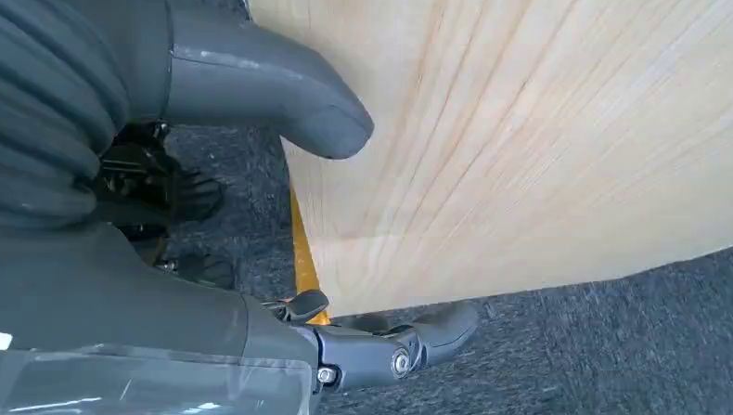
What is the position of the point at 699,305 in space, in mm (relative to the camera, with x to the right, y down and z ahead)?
(663, 196, 782)

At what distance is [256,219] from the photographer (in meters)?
0.70

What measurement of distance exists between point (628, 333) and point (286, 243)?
0.67 metres

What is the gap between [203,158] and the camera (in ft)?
2.38

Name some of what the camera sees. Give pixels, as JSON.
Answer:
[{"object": "thin yellow strip", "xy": [302, 264]}, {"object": "pale wooden table", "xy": [553, 133]}]

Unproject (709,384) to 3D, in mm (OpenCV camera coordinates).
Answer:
(645, 334, 738)

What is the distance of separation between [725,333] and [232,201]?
38.36 inches

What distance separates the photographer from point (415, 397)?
690 millimetres

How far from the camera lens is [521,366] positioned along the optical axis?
0.72m

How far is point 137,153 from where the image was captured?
0.33 meters

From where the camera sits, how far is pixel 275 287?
2.215ft

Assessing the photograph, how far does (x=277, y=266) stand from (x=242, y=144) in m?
0.24

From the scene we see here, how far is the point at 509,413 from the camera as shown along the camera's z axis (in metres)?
0.70

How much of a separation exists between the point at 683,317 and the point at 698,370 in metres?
0.10

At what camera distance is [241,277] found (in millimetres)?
675
